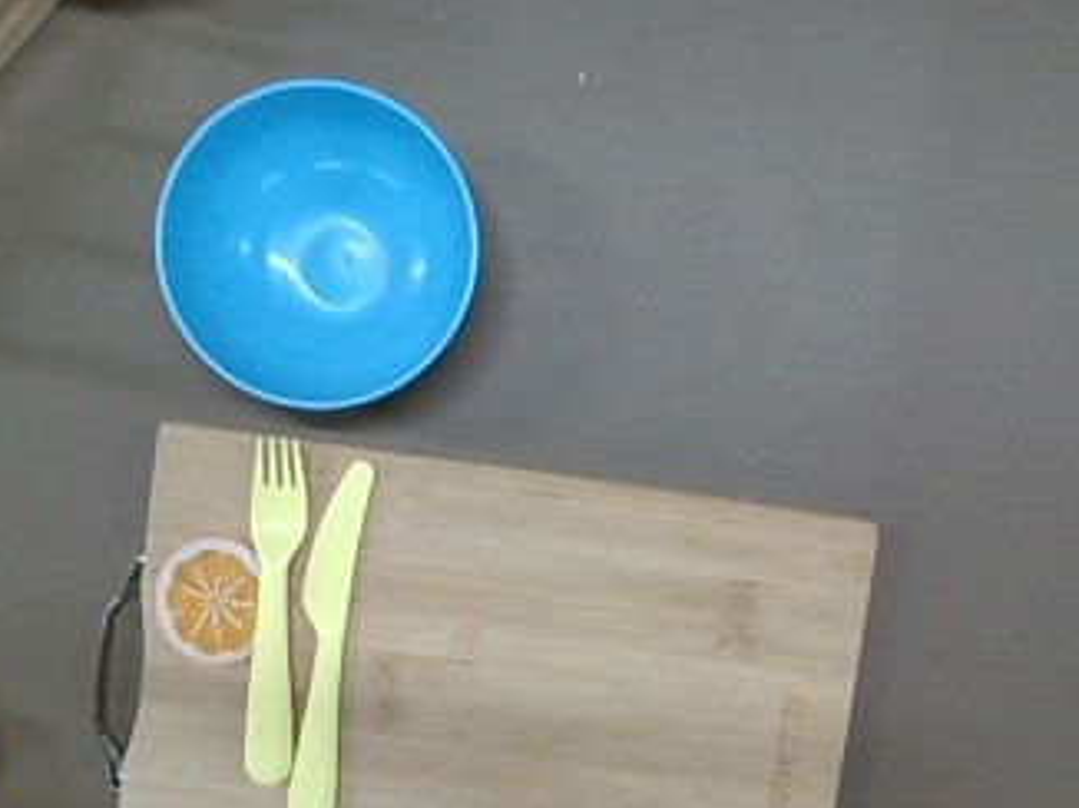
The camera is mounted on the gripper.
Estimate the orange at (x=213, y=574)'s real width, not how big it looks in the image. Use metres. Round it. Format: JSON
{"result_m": 0.05}

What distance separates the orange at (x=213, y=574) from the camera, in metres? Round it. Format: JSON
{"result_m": 0.58}

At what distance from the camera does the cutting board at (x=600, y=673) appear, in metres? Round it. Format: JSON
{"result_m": 0.59}

